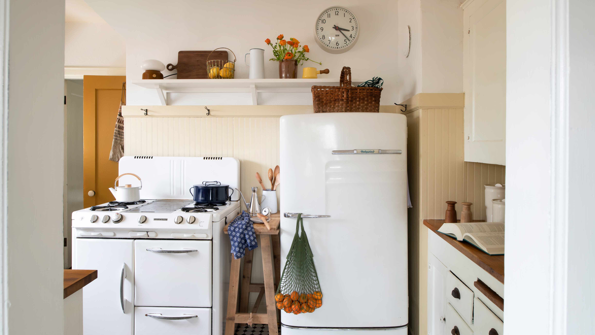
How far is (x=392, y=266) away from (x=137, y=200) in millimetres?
1730

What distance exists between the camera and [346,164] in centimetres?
180

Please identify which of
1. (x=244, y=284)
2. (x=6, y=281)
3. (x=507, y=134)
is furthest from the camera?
(x=244, y=284)

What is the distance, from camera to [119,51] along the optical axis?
116 inches

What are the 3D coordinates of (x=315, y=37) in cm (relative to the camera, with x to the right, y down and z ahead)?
(13, -95, 239)

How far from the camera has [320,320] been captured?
1840 mm

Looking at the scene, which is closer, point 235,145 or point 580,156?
point 580,156

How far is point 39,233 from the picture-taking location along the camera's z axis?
1.89ft

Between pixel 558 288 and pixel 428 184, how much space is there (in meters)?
1.39

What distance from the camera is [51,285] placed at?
0.60 metres

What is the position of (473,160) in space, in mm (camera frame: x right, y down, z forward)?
(982, -41, 1824)

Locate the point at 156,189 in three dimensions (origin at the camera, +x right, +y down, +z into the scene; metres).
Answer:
(-1.06, 0.16, 2.46)

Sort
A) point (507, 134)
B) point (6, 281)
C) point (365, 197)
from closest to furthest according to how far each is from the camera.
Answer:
point (6, 281) < point (507, 134) < point (365, 197)

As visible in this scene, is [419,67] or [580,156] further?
[419,67]

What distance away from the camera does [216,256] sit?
1919 millimetres

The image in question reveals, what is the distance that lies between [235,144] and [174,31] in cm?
97

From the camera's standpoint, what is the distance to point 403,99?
2.31 meters

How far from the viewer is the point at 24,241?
55 cm

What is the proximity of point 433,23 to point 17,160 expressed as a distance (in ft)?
6.74

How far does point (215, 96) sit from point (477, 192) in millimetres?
1902

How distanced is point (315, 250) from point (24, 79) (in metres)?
1.53

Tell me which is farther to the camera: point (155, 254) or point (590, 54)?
point (155, 254)

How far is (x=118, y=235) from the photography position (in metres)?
1.91
